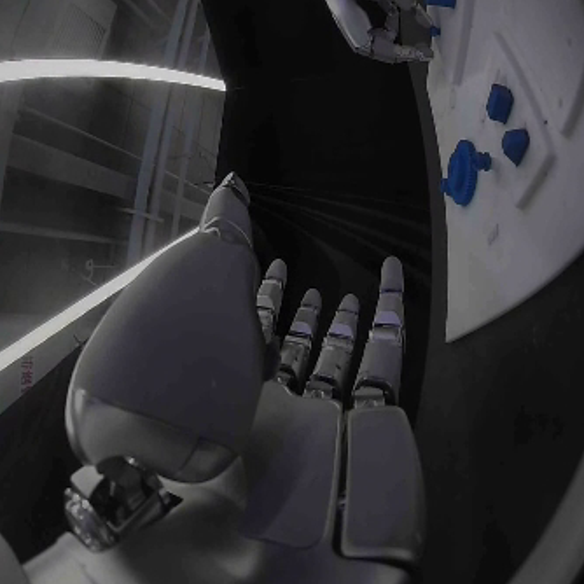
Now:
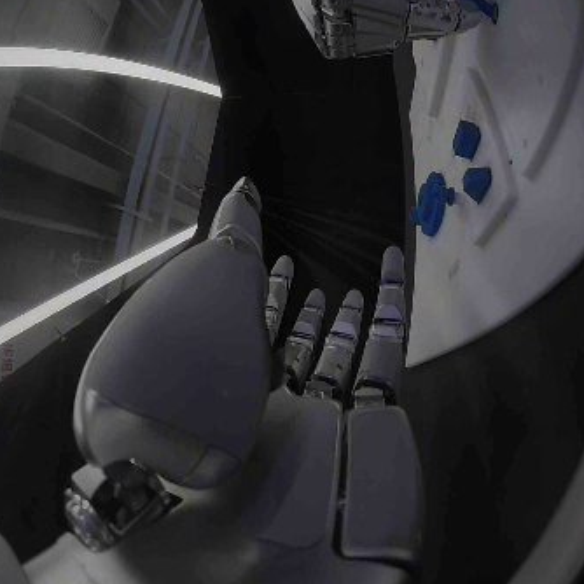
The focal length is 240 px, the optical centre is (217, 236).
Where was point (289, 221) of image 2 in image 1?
[303, 208]
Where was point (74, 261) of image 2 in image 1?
[87, 268]
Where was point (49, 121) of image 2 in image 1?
[54, 132]
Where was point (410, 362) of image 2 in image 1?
[451, 337]
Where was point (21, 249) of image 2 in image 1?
[34, 261]
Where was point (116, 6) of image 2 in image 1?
[112, 10]
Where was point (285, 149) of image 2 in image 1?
[294, 136]
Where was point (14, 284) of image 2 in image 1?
[29, 297]
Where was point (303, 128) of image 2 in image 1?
[311, 113]
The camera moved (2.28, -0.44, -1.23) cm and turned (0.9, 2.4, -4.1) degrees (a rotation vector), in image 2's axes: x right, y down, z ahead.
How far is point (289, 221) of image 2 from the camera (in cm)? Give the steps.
Same point in image 1: (303, 208)
Lens distortion: small
Corrected for the turn = (303, 208) rotated by (-0.9, -2.4, 4.1) degrees = (293, 218)
Parallax in x = 293 − 289 = 4 px, too small to triangulate
Estimated depth ≈ 125.5 cm
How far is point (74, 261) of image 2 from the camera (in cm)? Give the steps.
Same point in image 1: (87, 268)
Lens distortion: too large to triangulate
Estimated depth ≈ 220.3 cm
